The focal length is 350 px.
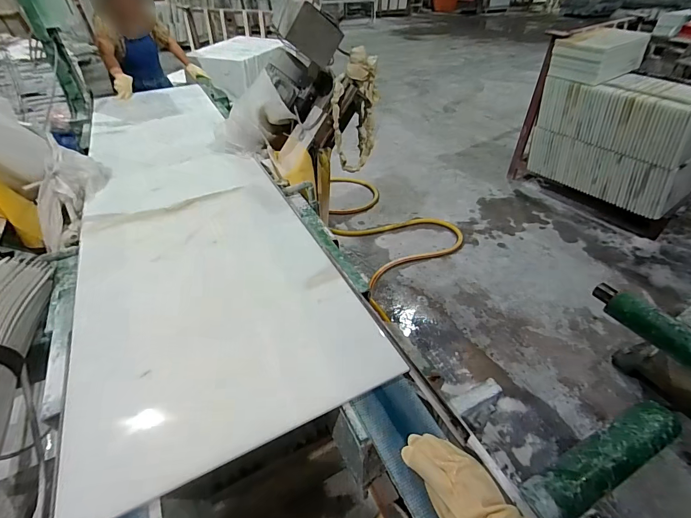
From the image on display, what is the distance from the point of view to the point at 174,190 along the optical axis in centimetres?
126.6

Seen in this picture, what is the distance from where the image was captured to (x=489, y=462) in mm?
589

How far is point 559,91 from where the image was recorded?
2150 millimetres

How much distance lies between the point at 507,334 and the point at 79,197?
183.6 centimetres

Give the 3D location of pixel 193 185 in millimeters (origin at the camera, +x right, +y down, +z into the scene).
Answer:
(-550, -265, 1291)

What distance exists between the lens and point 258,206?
113.5cm

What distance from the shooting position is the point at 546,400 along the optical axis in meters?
1.41

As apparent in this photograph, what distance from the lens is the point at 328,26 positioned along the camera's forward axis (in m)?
1.19

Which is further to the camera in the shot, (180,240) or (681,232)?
(681,232)

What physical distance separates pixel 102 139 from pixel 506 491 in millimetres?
1940

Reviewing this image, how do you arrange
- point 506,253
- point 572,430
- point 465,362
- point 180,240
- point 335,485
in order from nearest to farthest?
point 180,240 → point 335,485 → point 572,430 → point 465,362 → point 506,253

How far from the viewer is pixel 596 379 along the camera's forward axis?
4.737ft

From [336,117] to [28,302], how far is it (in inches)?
43.13

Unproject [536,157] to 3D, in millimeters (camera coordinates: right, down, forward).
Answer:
(1338, -706, 2425)

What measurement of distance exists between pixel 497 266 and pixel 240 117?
5.087 ft

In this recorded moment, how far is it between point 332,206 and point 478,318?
1317mm

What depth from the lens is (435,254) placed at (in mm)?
2116

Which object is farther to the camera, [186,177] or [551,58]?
[551,58]

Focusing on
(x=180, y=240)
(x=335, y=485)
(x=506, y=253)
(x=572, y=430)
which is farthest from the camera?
(x=506, y=253)

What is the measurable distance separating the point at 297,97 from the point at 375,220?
1066 millimetres

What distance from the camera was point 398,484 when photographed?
538 mm

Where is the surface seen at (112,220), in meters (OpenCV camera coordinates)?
(-0.714, -0.116, 1.101)
